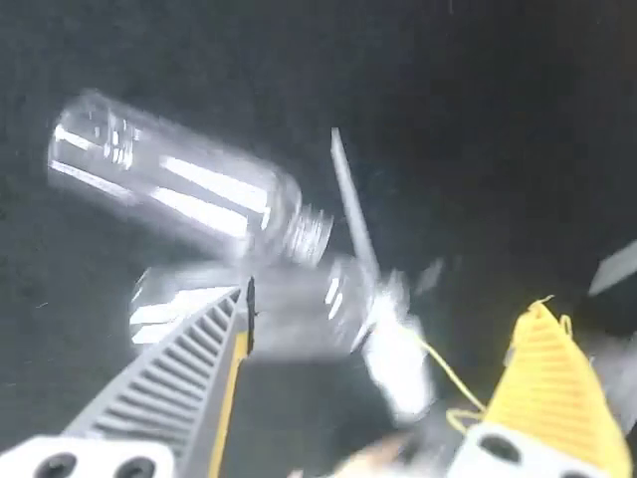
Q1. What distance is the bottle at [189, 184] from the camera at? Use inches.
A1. The camera is 9 in from the bottle at [189, 184].

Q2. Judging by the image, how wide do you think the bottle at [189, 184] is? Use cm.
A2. I'd put it at 5 cm.

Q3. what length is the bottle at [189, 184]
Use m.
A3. around 0.15 m

